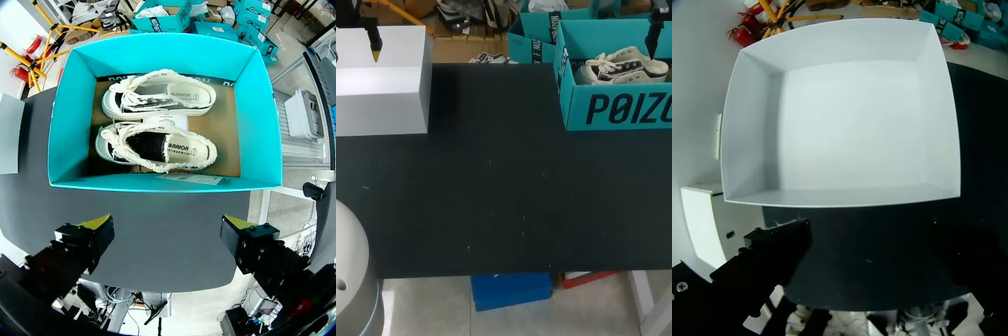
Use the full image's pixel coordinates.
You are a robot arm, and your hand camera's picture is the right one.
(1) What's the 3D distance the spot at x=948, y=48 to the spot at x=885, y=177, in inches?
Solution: 55.9 in.
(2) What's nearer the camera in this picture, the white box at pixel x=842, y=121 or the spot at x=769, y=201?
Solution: The spot at x=769, y=201.
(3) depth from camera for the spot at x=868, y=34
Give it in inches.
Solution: 9.3 in.
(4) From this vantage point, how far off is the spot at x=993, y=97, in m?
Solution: 0.272 m.
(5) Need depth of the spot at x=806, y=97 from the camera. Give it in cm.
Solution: 35.6 cm.
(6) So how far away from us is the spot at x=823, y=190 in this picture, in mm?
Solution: 343 mm.
